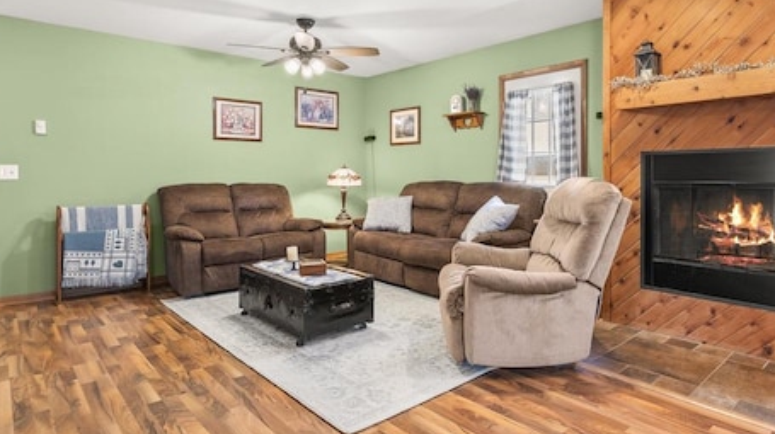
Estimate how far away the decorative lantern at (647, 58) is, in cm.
337.1
